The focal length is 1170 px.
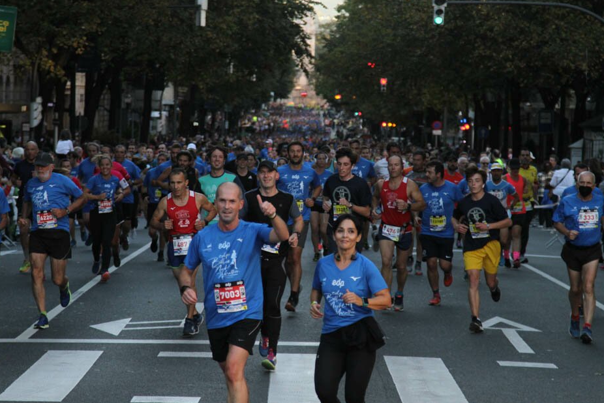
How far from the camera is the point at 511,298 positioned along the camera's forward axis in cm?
1531

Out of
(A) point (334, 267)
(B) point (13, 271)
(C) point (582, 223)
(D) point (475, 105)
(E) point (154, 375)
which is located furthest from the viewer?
(D) point (475, 105)

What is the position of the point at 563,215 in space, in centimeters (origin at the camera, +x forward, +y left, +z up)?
(1242, -278, -15)

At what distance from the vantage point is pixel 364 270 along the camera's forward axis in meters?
7.33

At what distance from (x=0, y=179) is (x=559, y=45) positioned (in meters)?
20.1

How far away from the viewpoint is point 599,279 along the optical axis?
1835 cm

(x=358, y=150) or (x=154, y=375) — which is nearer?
(x=154, y=375)

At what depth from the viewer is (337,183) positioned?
1372 cm

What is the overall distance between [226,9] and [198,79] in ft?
11.3

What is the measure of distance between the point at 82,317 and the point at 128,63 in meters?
32.1

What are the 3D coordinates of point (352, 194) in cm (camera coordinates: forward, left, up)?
(1358, -59, 8)

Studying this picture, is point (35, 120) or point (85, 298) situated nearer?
point (85, 298)

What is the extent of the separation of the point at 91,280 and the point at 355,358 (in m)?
9.80

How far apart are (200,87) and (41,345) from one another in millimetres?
36696

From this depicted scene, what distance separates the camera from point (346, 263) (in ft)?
24.3

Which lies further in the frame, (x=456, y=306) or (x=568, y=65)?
(x=568, y=65)

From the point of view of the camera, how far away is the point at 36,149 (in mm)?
18154

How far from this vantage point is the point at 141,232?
83.1 ft

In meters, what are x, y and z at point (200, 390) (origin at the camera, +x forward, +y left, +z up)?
(9.16, 0.80, -1.48)

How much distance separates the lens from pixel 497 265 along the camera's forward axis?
42.7 feet

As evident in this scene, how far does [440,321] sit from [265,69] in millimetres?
42718

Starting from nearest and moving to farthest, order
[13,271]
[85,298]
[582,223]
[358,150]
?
[582,223], [85,298], [13,271], [358,150]

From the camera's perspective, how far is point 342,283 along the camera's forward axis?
730cm
